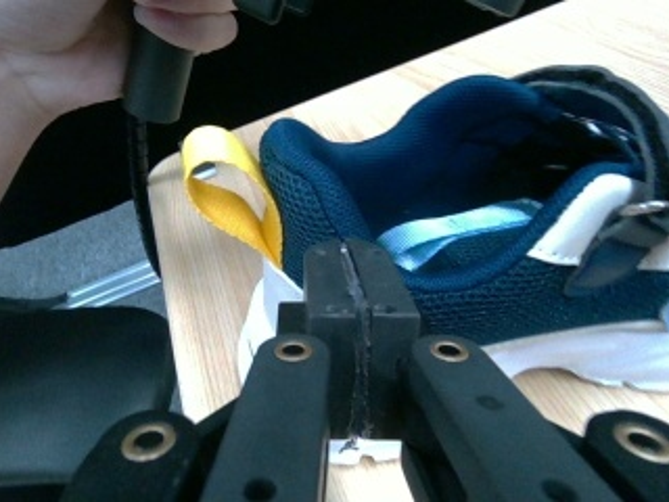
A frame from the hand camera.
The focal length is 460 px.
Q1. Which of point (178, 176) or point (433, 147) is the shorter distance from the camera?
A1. point (433, 147)

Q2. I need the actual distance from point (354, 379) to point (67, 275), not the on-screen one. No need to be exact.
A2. ~132 cm

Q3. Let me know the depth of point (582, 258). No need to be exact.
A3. ~12 cm

